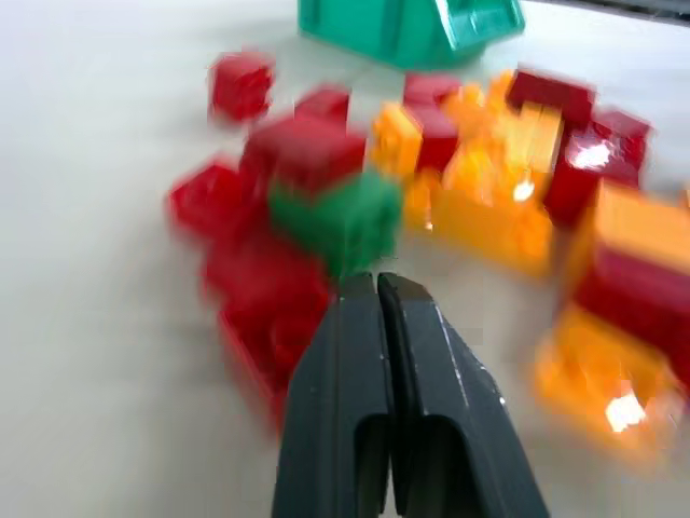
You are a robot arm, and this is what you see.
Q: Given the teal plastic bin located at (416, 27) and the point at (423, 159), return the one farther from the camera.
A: the teal plastic bin located at (416, 27)
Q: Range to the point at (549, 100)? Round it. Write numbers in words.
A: nine inches
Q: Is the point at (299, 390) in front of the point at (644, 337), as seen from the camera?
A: yes
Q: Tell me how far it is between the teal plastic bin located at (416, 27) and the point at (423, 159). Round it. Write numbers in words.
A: seven inches
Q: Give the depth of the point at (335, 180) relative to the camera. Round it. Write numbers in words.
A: five inches
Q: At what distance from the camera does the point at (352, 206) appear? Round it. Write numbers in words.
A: five inches
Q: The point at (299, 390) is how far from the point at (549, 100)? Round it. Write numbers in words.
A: eight inches
